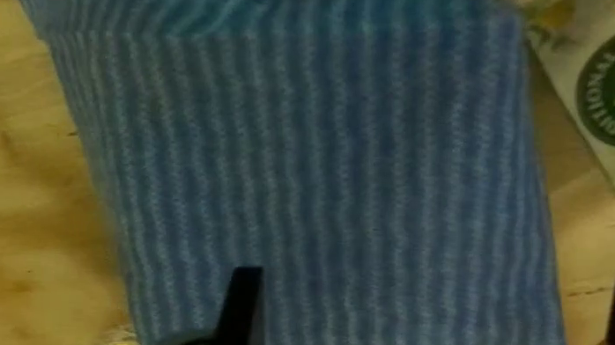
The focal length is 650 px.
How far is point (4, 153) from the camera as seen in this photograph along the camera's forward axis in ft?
1.002

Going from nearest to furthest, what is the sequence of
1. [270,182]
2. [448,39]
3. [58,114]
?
[448,39], [270,182], [58,114]

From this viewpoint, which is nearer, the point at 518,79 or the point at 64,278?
the point at 518,79

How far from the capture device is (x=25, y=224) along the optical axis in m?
0.323

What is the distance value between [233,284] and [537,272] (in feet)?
0.258

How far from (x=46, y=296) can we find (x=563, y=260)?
264 millimetres

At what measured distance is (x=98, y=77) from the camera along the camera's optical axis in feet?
0.504

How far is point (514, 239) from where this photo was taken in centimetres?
15.6

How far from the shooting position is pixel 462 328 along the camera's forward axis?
0.164 m

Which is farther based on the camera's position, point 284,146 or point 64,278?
point 64,278

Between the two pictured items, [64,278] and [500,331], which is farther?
[64,278]

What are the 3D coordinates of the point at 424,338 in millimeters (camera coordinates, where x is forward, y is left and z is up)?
(164, -30, -43)

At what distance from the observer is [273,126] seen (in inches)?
5.78

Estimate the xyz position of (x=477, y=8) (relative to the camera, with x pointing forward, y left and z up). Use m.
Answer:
(0.131, -0.034, 0.032)

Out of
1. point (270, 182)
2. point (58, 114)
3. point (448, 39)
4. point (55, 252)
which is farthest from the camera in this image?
point (55, 252)

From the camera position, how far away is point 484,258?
0.511 ft

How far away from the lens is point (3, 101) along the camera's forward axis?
29.3 centimetres

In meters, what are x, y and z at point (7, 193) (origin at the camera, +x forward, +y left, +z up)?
(0.315, 0.146, -0.010)

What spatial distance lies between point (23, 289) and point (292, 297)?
0.771ft

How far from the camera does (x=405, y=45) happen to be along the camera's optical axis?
134 millimetres

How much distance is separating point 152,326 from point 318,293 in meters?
0.046

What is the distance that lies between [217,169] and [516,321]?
87 mm
